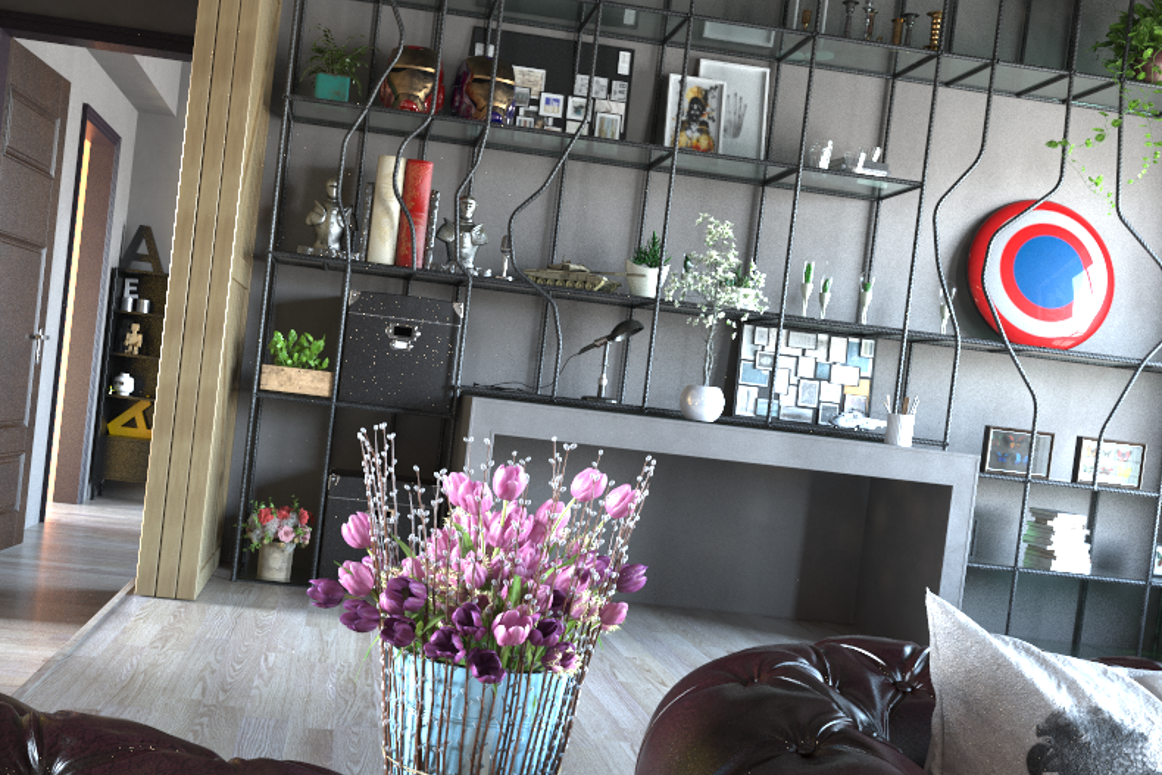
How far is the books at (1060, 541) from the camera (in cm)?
602.1
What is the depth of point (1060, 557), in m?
6.005
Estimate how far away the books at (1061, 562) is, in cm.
601.5
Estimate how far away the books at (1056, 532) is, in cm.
602.5
